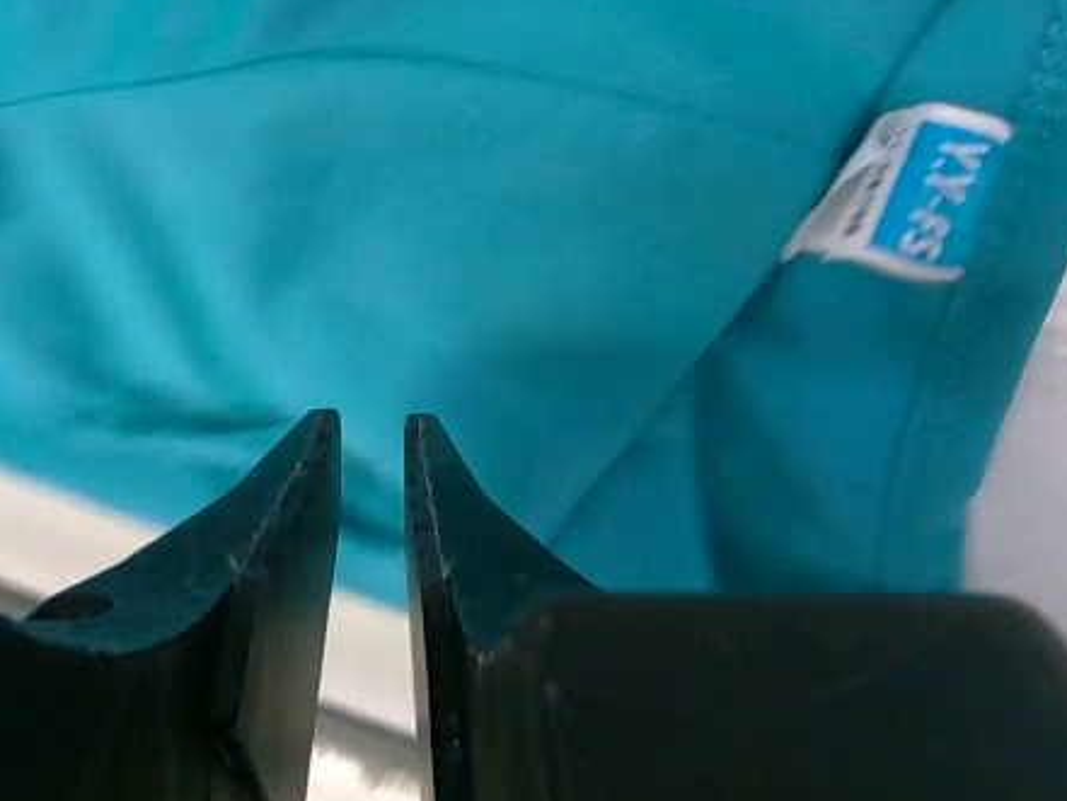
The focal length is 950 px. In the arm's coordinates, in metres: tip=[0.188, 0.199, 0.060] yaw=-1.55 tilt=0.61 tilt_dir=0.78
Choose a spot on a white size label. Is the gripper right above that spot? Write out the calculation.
White size label: at (906, 187)
Going straight down, the gripper lands at: (467, 335)
Error right in the image ≈ 0.069 m
Error up in the image ≈ 0.039 m
Image right, in the arm's axes = (cos(yaw), sin(yaw)) = (cos(-1.55), sin(-1.55)) = (0.021, -1.000)
Image up, in the arm's axes = (-sin(yaw), cos(yaw)) = (1.000, 0.021)
Move = error right × image right + error up × image up = 0.069 × (0.021, -1.000) + 0.039 × (1.000, 0.021) = (0.040, -0.068) m
Goal = tip + move = (0.188, 0.199) + (0.040, -0.068) = (0.228, 0.131) m
Length of the move = √(0.040² + (-0.068)²) = 0.079 m
Lined up (within 0.02 m)? 0.079 ≥ 0.02, so no
